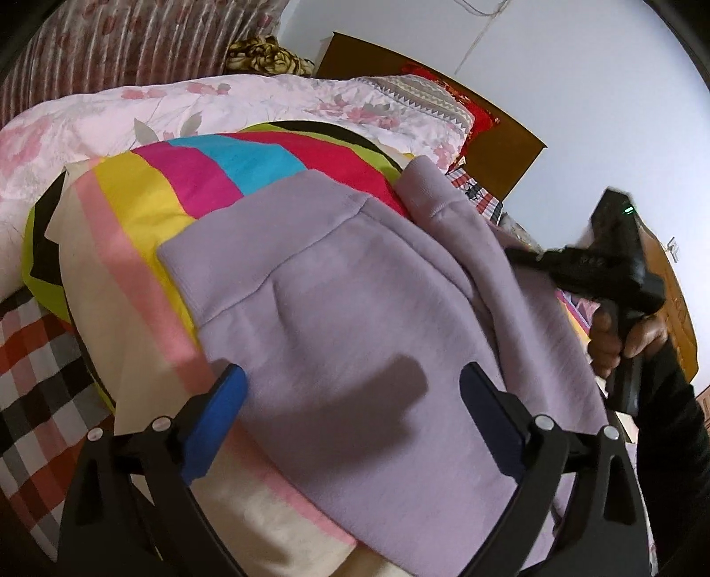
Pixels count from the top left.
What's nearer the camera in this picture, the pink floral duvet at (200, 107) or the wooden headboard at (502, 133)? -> The nearer one is the pink floral duvet.
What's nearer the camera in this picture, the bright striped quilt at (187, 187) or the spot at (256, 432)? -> The nearer one is the spot at (256, 432).
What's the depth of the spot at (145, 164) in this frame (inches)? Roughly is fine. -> About 7 in.
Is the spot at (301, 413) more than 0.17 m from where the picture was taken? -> Nope
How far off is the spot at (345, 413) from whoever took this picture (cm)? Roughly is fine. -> Around 12 cm.
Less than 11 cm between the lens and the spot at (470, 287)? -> Nope
